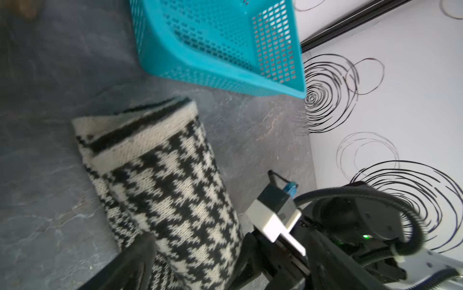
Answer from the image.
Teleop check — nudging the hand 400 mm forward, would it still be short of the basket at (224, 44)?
no
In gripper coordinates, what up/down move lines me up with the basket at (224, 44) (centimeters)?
Move the gripper 11.0 cm up.
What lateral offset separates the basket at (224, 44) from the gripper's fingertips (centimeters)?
Should be 1.1 cm to the left.
